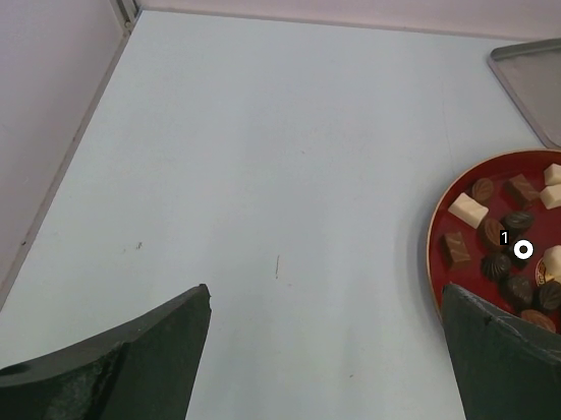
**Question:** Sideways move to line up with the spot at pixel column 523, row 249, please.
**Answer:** 7.6 in right

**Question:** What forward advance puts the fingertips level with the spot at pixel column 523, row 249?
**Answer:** 6.5 in

